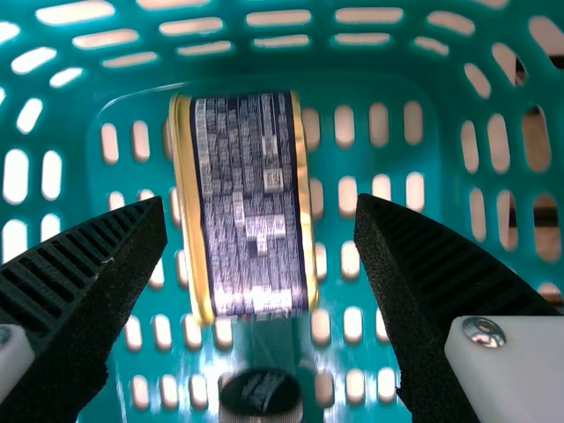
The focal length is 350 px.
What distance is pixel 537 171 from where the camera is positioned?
12.3 cm

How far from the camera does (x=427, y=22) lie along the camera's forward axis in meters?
0.129

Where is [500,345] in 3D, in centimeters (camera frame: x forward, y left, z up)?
(6.4, -4.1, -2.6)

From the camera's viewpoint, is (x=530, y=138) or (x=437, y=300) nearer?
(x=437, y=300)

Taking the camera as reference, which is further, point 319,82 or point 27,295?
point 319,82

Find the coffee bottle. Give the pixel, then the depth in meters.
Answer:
[262,391], 0.157 meters

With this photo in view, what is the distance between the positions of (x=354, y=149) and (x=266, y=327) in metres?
0.110

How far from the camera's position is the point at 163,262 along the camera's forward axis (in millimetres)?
194

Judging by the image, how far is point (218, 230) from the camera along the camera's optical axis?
134mm

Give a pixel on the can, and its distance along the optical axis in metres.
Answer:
[248, 207], 0.132 metres

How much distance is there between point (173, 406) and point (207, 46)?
0.663 ft

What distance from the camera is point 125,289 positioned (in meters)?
0.104

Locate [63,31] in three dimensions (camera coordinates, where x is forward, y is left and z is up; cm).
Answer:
(12.8, 8.3, 6.6)

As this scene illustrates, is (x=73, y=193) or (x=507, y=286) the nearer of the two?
(x=507, y=286)

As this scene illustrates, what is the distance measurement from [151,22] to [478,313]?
0.142 metres

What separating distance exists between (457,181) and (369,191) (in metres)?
0.043

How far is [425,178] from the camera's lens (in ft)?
0.593

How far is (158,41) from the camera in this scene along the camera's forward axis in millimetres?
145

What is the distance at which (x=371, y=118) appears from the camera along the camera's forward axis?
0.178 meters
